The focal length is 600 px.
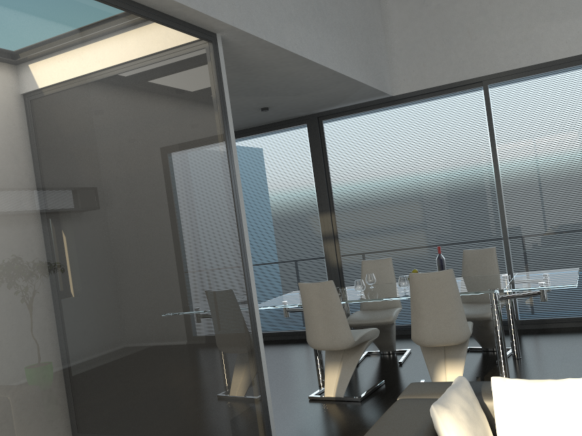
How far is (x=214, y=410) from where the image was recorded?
3351mm

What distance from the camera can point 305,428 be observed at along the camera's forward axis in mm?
4191

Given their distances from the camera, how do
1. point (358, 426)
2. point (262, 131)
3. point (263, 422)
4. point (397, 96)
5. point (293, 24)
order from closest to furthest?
point (263, 422) → point (358, 426) → point (293, 24) → point (397, 96) → point (262, 131)

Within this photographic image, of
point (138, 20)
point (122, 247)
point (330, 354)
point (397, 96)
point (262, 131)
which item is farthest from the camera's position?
point (262, 131)

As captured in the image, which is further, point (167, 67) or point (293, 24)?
point (293, 24)

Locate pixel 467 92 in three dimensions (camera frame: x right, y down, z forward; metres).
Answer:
(1.89, -1.34, 6.44)

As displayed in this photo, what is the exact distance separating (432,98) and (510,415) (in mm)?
4913

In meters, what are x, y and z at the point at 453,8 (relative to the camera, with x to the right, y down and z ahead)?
(1.73, -2.23, 6.43)

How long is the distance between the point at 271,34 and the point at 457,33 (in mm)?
2987

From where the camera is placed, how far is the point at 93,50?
2886 millimetres

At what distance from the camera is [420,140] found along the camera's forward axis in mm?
6691

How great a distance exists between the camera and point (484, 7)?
6292 millimetres

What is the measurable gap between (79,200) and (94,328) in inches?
22.4

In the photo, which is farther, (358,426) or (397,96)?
(397,96)

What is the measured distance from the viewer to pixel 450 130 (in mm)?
6519

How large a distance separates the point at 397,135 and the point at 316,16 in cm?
214

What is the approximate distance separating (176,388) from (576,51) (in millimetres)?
5094

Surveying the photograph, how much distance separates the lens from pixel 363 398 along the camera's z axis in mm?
4679

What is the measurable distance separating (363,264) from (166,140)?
3320 mm

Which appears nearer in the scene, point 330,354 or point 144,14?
point 144,14

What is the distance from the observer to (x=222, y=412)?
342 centimetres

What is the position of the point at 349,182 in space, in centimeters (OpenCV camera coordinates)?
(69, -42, 710)

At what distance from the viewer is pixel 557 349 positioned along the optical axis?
529 cm
